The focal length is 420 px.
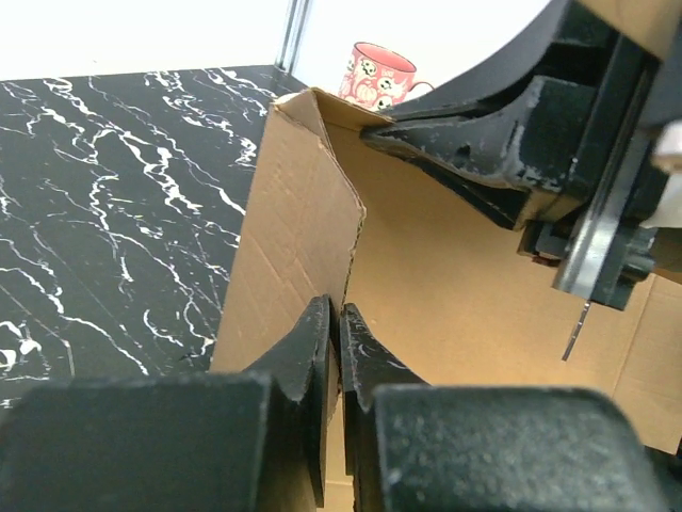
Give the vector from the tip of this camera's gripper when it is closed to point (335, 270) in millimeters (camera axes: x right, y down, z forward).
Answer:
(-1, -16, -12)

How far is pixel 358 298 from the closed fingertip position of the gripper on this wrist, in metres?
0.075

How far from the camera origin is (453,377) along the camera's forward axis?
259 millimetres

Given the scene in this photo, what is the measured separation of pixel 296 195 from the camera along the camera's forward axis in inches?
6.65

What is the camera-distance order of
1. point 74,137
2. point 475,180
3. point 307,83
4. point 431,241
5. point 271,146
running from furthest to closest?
point 307,83, point 74,137, point 431,241, point 271,146, point 475,180

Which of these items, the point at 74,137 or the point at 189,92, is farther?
the point at 189,92

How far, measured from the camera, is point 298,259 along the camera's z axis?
16.4cm

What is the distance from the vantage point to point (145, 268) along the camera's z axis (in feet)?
1.069

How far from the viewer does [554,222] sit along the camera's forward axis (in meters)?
0.121

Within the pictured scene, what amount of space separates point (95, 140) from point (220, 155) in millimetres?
126

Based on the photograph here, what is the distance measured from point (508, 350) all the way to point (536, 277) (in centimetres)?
5.1

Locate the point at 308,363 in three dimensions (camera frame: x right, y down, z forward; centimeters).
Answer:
(-0.7, 2.2, 8.9)

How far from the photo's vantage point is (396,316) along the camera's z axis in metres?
0.236

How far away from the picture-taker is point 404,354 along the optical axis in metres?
0.244

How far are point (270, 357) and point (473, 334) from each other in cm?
19.3

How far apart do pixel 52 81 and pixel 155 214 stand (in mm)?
260

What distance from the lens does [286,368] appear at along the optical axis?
8.7 centimetres

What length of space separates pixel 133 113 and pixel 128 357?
33.8 cm

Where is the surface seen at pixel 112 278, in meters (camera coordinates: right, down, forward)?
(-0.172, 0.014, 0.309)

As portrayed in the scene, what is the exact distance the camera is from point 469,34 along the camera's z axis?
61.8 cm

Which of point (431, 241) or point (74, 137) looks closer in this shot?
point (431, 241)

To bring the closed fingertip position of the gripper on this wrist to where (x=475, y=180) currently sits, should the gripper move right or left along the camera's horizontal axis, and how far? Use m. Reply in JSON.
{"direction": "right", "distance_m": 0.040}

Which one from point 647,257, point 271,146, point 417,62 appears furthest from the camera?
point 417,62

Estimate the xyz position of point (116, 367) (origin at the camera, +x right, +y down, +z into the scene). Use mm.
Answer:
(-143, 68, 261)

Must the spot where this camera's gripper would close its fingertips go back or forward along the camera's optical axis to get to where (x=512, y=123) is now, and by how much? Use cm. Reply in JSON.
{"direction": "back", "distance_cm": 5.0}

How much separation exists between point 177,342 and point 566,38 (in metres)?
0.278

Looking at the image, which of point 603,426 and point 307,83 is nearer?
point 603,426
